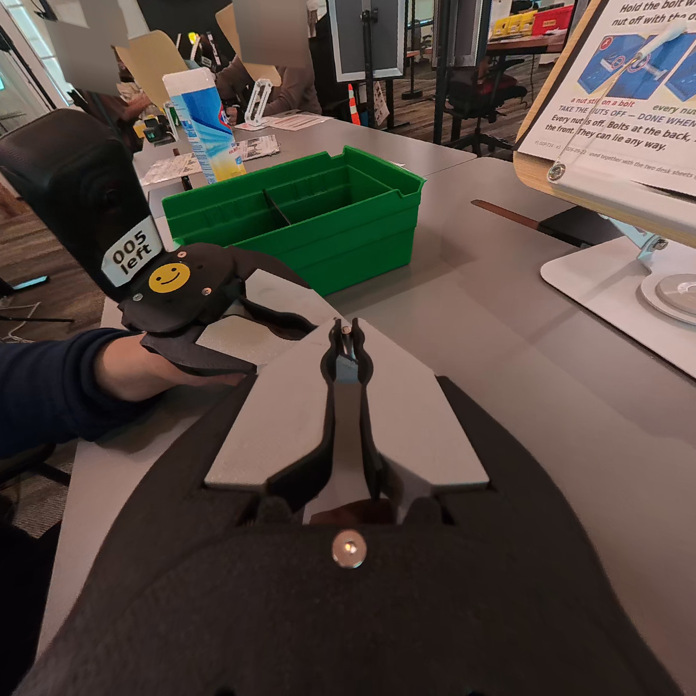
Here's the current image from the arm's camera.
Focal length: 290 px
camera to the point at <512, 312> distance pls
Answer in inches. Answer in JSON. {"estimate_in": 11.9}
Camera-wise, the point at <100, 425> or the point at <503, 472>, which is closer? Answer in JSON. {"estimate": "point at <503, 472>"}
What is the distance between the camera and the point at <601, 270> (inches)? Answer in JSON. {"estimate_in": 12.6}
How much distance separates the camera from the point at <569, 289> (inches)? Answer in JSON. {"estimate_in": 12.1}
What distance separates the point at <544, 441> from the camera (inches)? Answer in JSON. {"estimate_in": 8.3}
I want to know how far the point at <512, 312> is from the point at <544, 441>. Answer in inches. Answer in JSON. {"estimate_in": 5.5}
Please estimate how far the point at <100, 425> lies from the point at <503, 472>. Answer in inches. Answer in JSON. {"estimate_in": 12.8}
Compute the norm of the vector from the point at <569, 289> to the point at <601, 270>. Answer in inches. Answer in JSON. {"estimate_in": 2.1}
